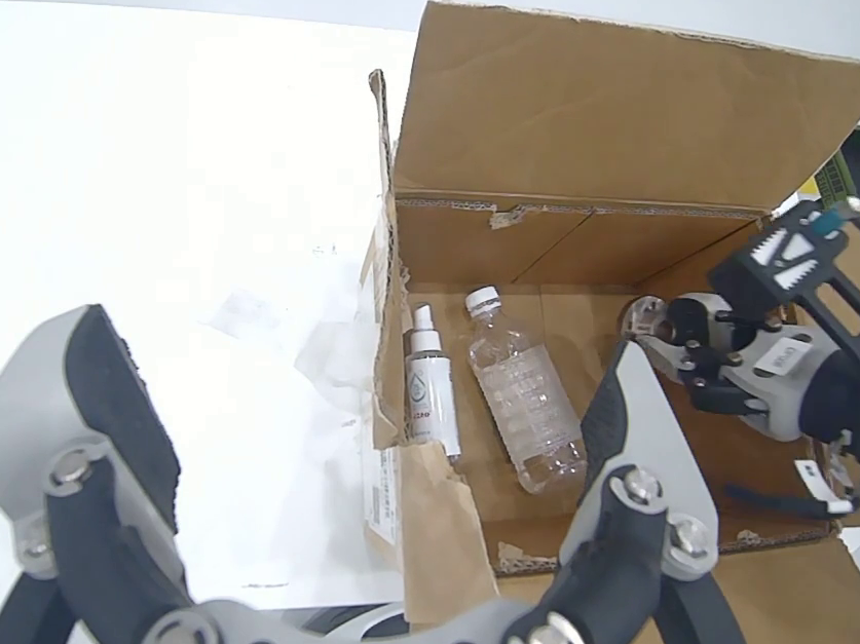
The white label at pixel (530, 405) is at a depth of 16.3 inches.
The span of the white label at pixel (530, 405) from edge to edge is 2.5 inches.
